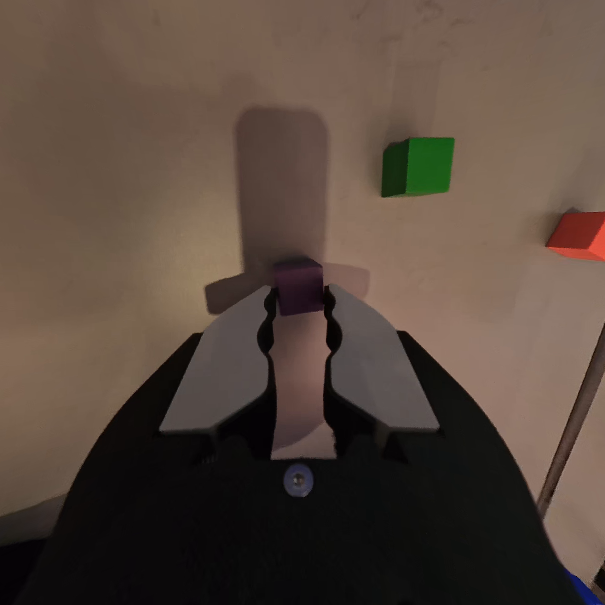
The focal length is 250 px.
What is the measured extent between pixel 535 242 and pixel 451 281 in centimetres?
6.9

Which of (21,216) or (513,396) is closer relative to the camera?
(21,216)

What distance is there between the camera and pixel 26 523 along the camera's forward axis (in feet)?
0.543

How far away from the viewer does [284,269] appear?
0.132 meters

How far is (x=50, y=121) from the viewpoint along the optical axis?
0.368 feet

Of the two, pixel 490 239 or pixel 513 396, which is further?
pixel 513 396

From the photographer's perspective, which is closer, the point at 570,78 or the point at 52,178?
the point at 52,178

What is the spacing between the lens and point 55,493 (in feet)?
0.537

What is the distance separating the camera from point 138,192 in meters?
0.127

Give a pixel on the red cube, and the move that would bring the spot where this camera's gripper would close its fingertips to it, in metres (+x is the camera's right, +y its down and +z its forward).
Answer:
(579, 240), offset (0.185, -0.034, 0.023)

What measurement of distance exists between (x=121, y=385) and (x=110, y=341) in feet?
0.096

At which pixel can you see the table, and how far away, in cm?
[131,164], 12.3 cm

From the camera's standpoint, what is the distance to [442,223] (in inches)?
6.52

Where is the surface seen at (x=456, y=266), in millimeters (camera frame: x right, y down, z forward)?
(107, -25, 177)

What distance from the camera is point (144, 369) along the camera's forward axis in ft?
0.502

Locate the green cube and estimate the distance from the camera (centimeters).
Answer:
[422,167], 12.6 centimeters

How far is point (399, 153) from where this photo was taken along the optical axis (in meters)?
0.131

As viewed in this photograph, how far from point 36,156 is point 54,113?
21 millimetres

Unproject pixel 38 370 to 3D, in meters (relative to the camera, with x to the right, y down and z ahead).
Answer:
(-0.146, 0.038, 0.141)

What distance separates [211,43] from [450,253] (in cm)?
17.6

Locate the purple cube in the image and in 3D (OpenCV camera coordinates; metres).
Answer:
(298, 288), at (-0.002, -0.008, 0.133)
